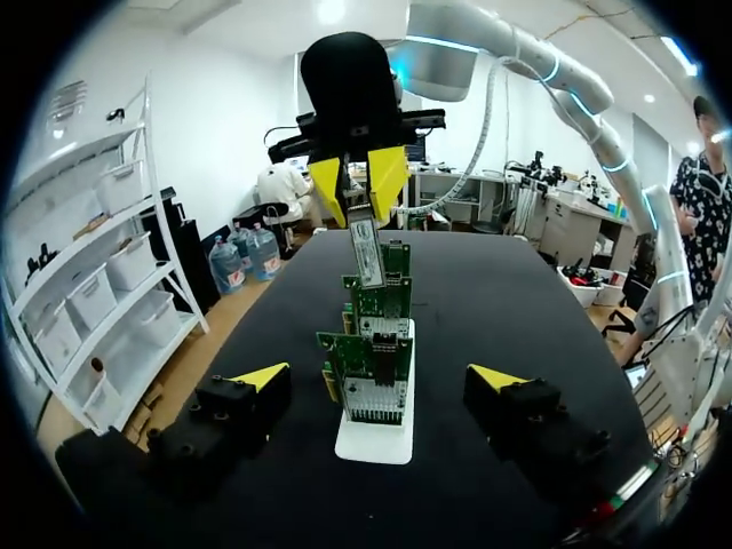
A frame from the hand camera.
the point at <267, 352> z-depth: 33.0 centimeters.
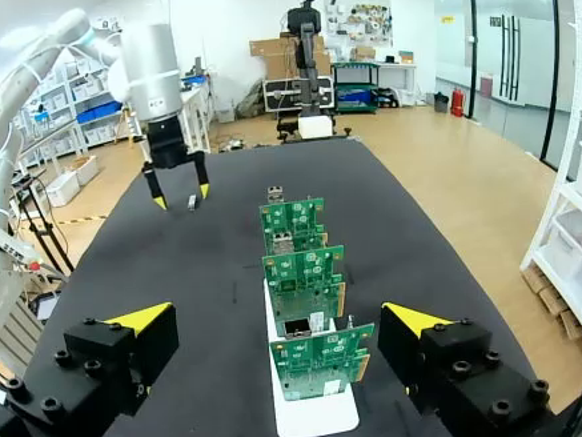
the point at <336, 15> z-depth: 349.0 centimeters.
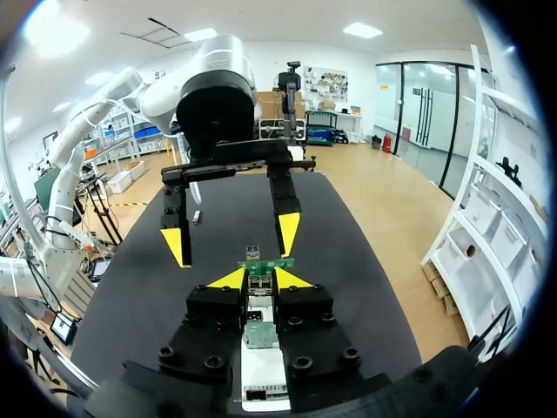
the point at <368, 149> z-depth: 364.0 centimeters.
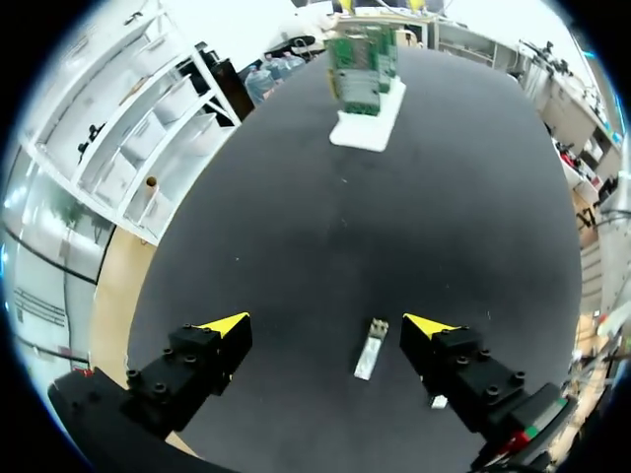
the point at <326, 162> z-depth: 26.8 centimeters.
